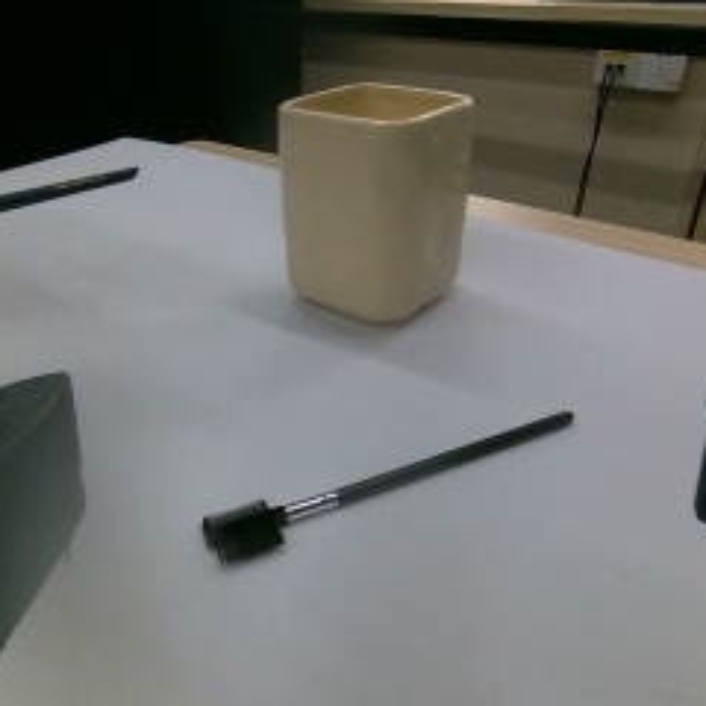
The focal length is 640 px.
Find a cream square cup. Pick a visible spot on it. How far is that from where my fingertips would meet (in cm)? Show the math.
Where the fingertips would meet: pixel (380, 399), depth ≈ 11.2 cm
Cream square cup: pixel (372, 136), depth ≈ 28.9 cm
Ahead = object depth - fingertip depth = 28.9 - 11.2 = 17.7 cm
Right of the fingertips ≈ 1.0 cm
Down from the fingertips ≈ -10.6 cm
Straight-line distance = sqrt(ahead^2 + right^2 + down^2) = sqrt(17.7^2 + 1.0^2 + (-10.6)^2) = 20.7 cm
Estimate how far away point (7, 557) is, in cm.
6.5
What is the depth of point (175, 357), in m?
0.328
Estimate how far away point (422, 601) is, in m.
0.203
